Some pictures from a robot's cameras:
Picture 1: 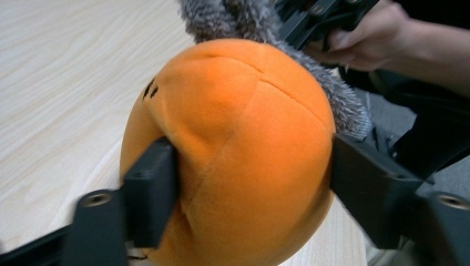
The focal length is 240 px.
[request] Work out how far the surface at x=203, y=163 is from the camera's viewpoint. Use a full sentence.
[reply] From the lens, the surface at x=203, y=163 is about 76 mm away.
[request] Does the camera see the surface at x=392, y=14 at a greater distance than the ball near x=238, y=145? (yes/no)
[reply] yes
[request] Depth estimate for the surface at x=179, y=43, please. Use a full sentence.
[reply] In camera coordinates, the surface at x=179, y=43 has a depth of 351 mm.
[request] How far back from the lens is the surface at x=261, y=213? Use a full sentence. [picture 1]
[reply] The picture puts the surface at x=261, y=213 at a depth of 77 mm.
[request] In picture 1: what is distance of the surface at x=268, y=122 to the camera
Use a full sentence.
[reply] From where the picture was taken, the surface at x=268, y=122 is about 75 mm away.
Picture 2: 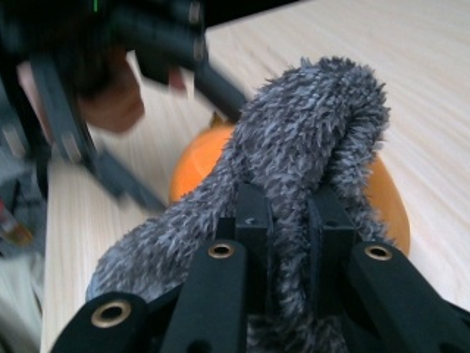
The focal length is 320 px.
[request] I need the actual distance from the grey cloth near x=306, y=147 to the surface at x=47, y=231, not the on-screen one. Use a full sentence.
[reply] The grey cloth near x=306, y=147 and the surface at x=47, y=231 are 256 mm apart.
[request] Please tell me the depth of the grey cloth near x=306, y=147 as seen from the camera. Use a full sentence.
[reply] Seen from the camera, the grey cloth near x=306, y=147 lies at a depth of 85 mm.
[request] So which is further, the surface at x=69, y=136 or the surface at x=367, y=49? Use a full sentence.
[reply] Comparing the surface at x=69, y=136 with the surface at x=367, y=49, the object at greater depth is the surface at x=367, y=49.
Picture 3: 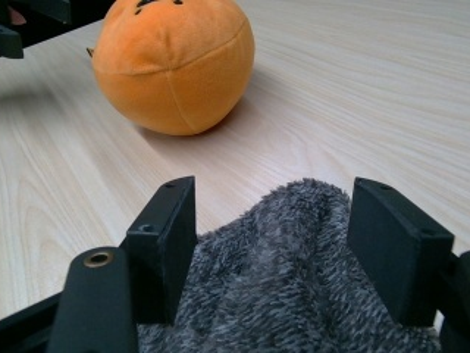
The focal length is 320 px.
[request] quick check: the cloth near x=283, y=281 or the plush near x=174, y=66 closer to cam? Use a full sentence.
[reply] In the depth comparison of the cloth near x=283, y=281 and the plush near x=174, y=66, the closer one is the cloth.
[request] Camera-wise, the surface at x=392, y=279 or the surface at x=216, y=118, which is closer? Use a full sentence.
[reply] Of the surface at x=216, y=118 and the surface at x=392, y=279, the one nearer the lens is the surface at x=392, y=279.
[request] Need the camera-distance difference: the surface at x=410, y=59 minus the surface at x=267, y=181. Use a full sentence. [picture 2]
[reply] The surface at x=410, y=59 is more remote from the camera than the surface at x=267, y=181 by 272 mm.
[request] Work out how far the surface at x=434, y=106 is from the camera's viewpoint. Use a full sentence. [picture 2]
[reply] The surface at x=434, y=106 has a depth from the camera of 298 mm.
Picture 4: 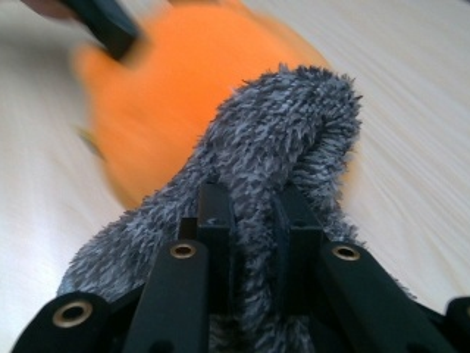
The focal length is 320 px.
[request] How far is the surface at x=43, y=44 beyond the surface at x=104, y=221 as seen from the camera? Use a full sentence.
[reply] The depth gap between the surface at x=104, y=221 and the farther surface at x=43, y=44 is 95 mm.
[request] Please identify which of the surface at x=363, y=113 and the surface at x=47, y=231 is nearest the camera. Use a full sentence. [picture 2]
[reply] In the comparison between the surface at x=363, y=113 and the surface at x=47, y=231, the closer to the camera is the surface at x=363, y=113.
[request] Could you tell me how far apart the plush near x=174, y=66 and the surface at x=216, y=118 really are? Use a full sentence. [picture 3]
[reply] Going straight from the plush near x=174, y=66 to the surface at x=216, y=118 covers 55 mm.
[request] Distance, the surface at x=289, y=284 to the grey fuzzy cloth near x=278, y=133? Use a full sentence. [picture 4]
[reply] The Euclidean distance from the surface at x=289, y=284 to the grey fuzzy cloth near x=278, y=133 measures 40 mm.
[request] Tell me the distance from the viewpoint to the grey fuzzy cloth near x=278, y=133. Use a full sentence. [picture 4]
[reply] Relative to the camera, the grey fuzzy cloth near x=278, y=133 sits at a depth of 90 mm.
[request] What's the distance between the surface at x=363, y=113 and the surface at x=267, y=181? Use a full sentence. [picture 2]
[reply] Measured in 3D, the distance from the surface at x=363, y=113 to the surface at x=267, y=181 is 34 mm.
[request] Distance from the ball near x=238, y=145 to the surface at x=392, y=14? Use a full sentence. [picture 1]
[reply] The segment joining the surface at x=392, y=14 and the ball near x=238, y=145 has a length of 200 mm.
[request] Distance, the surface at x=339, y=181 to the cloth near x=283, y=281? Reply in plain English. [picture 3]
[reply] Straight-line distance, the surface at x=339, y=181 to the cloth near x=283, y=281: 99 mm.
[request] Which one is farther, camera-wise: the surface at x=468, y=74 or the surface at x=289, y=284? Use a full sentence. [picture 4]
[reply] For the surface at x=468, y=74 versus the surface at x=289, y=284, the deeper object is the surface at x=468, y=74.
